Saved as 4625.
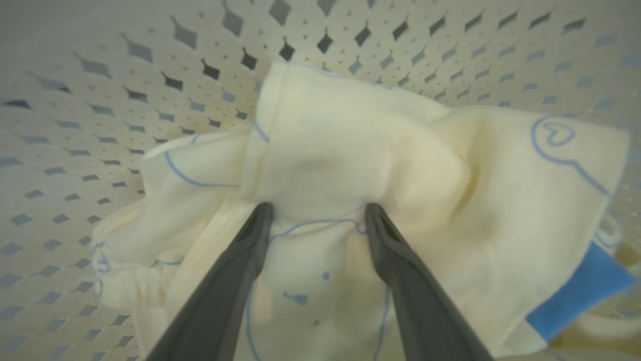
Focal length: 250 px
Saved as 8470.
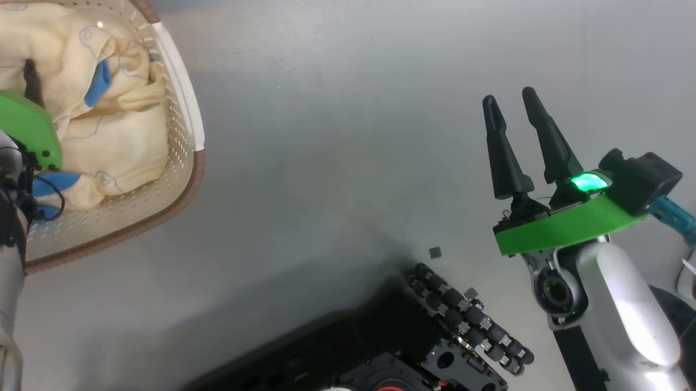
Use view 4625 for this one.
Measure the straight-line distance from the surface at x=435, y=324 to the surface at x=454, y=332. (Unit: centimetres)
0.4
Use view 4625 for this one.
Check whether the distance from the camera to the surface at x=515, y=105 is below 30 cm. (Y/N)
Y.
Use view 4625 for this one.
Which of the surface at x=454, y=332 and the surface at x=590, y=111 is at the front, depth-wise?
surface at x=454, y=332
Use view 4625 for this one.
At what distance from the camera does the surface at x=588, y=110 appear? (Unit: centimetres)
15.4
